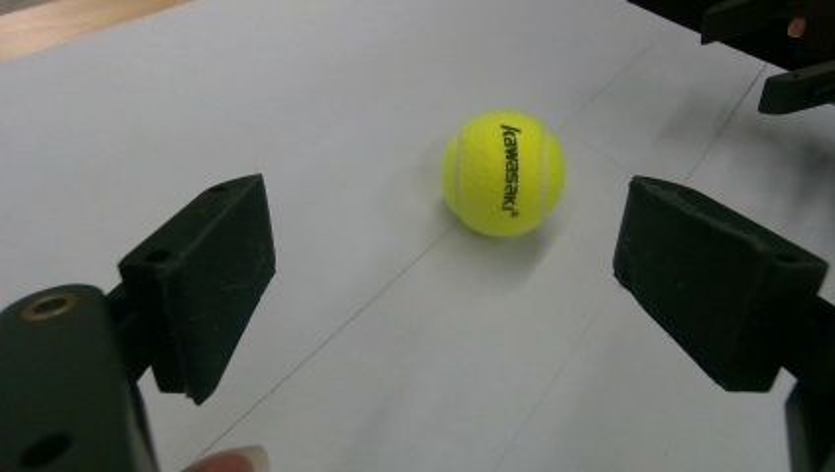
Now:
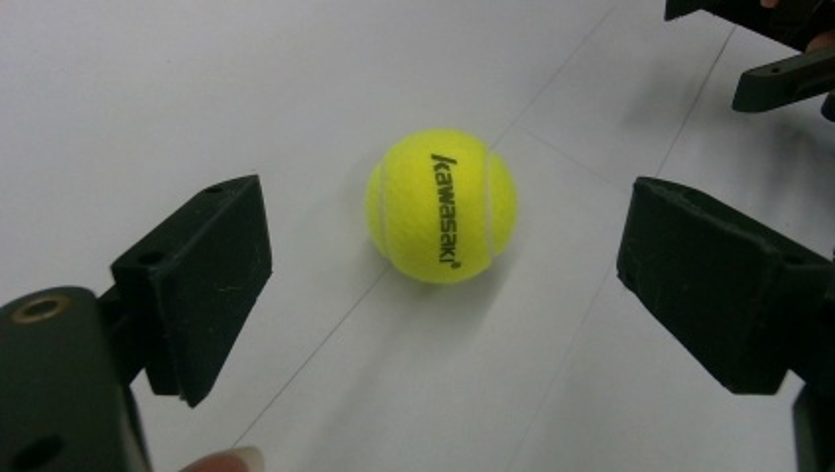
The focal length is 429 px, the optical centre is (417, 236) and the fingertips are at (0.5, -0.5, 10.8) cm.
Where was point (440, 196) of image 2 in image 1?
[507, 155]
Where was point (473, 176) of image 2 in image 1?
[533, 142]
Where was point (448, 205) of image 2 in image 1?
[512, 162]
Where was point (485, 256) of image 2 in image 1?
[538, 211]
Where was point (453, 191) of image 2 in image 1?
[517, 152]
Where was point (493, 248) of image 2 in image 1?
[545, 204]
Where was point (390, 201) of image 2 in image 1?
[466, 158]
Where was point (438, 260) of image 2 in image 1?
[501, 207]
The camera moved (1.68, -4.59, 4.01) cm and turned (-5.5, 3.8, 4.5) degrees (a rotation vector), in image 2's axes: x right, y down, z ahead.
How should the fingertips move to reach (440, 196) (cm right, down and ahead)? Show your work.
In image 1: (507, 155)
Lens distortion: small
Corrected for the turn = (507, 155) rotated by (5.5, -3.8, -4.5) degrees = (471, 107)
Disparity in y = 107 - 196 = -89 px
Pixels from centre = 107 - 236 = -129 px
Depth = (focal length · move down - pixels from centre · move ahead) / disparity = (429 · (-4.59) - (-129) · 4.01) / (-89) = (-1969.11 - (-517.29)) / (-89) = -1451.82 / (-89) = 16.3 cm
Right of the camera = (x - centre x) · depth / focal length = (440 - 417) · 16.3 / 429 = 0.9 cm
Down from the camera = (y - centre y) · depth / focal length = (196 - 236) · 16.3 / 429 = -1.5 cm
From the fingertips = (right, down, depth) - fingertips = (0.9, -1.5, 16.3) - (0.5, -0.5, 10.8) = (0.4, -1.0, 5.5) cm
Between the fingers? no
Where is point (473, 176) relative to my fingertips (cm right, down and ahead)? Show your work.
In image 1: (533, 142)
Lens distortion: small
Corrected for the turn = (533, 142) rotated by (5.5, -3.8, -4.5) degrees = (496, 92)
Disparity in y = 92 - 176 = -84 px
Pixels from centre = 92 - 236 = -144 px
Depth = (focal length · move down - pixels from centre · move ahead) / disparity = (429 · (-4.59) - (-144) · 4.01) / (-84) = (-1969.11 - (-577.44)) / (-84) = -1391.67 / (-84) = 16.6 cm
Right of the camera = (x - centre x) · depth / focal length = (473 - 417) · 16.6 / 429 = 2.2 cm
Down from the camera = (y - centre y) · depth / focal length = (176 - 236) · 16.6 / 429 = -2.3 cm
From the fingertips = (right, down, depth) - fingertips = (2.2, -2.3, 16.6) - (0.5, -0.5, 10.8) = (1.7, -1.8, 5.8) cm
Between the fingers? no
